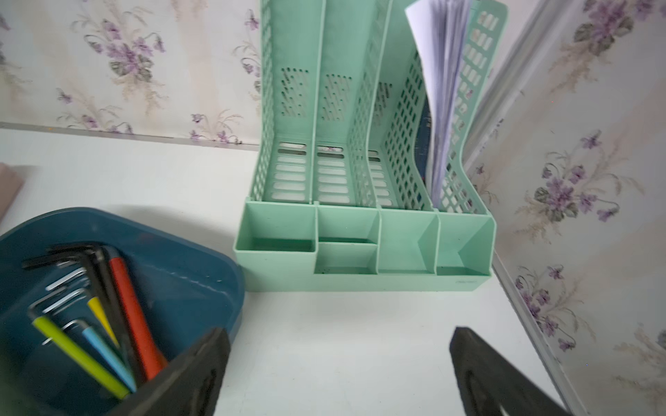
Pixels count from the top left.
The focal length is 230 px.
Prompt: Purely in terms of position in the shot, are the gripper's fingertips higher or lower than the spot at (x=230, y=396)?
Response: Higher.

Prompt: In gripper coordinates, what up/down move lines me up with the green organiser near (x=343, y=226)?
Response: Down: 7.2 centimeters.

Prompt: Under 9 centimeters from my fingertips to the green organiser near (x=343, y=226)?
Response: No.

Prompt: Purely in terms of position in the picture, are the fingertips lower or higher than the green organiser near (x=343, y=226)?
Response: Lower.

